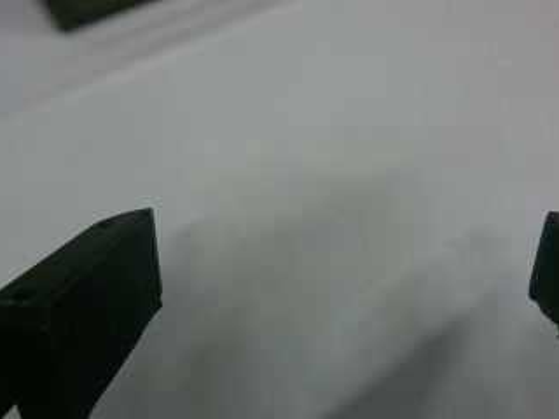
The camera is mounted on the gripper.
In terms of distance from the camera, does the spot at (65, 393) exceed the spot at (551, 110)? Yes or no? no
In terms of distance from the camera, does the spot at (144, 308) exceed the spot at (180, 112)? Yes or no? no
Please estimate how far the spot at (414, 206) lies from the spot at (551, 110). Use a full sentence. The spot at (551, 110) lies at a distance from the spot at (414, 206) of about 8.0 cm.
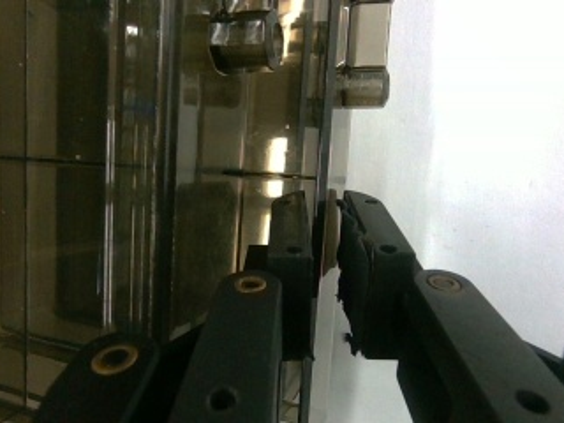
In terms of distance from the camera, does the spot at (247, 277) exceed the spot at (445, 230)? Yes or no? no
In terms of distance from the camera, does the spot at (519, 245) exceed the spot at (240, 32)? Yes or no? yes
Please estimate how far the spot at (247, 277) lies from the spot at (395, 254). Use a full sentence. The spot at (395, 254) lies at a distance from the spot at (247, 277) of about 2.9 cm.
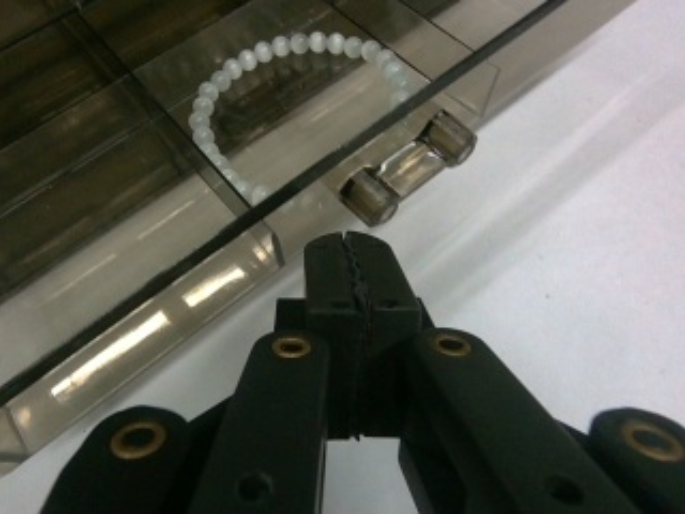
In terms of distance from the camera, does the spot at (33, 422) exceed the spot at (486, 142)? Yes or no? no
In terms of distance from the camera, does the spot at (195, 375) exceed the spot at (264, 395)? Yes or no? yes
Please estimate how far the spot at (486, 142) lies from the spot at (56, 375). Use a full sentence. The spot at (56, 375) lies at a distance from the spot at (486, 142) of about 15.2 cm.
